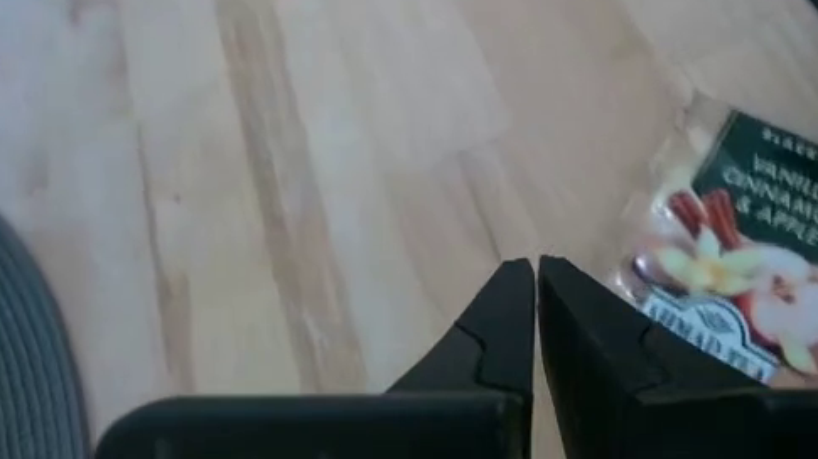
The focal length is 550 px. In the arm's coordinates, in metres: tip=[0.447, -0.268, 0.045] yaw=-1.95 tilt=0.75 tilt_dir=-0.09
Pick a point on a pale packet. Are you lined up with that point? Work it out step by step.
Pale packet: at (778, 247)
Spot straight below the gripper: (558, 301)
Offset right in the image: about 0.054 m
Offset up in the image: about 0.010 m
Image right, in the arm's axes = (cos(yaw), sin(yaw)) = (cos(-1.95), sin(-1.95)) = (-0.370, -0.929)
Image up, in the arm's axes = (-sin(yaw), cos(yaw)) = (0.929, -0.370)
Move = offset right * image right + offset up * image up = 0.054 * (-0.370, -0.929) + 0.010 * (0.929, -0.370) = (-0.011, -0.054) m
Goal = tip + move = (0.447, -0.268) + (-0.011, -0.054) = (0.436, -0.322) m
Distance to move = sqrt((-0.011)^2 + (-0.054)^2) = 0.055 m
Lined up (within 0.02 m)? 0.055 >= 0.02, so no
